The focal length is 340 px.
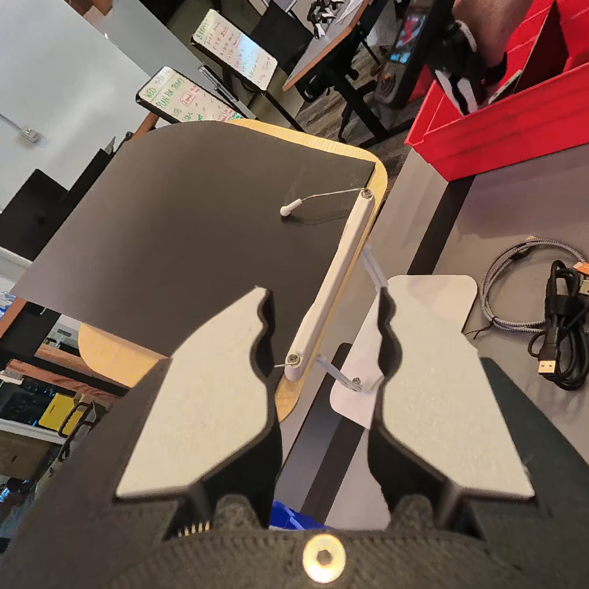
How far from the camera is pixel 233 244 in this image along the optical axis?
0.382m

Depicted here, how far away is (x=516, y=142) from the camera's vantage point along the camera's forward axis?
1.421ft

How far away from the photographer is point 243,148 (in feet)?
1.439

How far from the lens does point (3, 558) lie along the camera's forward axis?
0.180 ft

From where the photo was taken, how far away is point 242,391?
81 millimetres

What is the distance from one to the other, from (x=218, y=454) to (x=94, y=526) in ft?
0.070

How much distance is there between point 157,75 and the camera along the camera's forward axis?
4.636 ft

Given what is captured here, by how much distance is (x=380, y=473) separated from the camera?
70 mm

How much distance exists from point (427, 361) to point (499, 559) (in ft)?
0.154

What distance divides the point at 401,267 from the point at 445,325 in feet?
1.505

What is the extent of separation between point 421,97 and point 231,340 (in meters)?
2.951

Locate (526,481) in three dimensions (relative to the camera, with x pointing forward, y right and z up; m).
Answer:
(0.056, 0.042, -0.034)

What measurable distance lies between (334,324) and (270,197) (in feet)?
0.881

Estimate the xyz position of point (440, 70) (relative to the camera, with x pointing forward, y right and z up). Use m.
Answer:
(0.440, 0.186, 0.279)

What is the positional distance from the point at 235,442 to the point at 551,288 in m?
0.346

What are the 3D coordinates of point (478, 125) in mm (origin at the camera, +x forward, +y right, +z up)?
(434, 236, 212)

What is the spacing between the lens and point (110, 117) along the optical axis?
4123 millimetres

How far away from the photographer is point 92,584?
49 millimetres
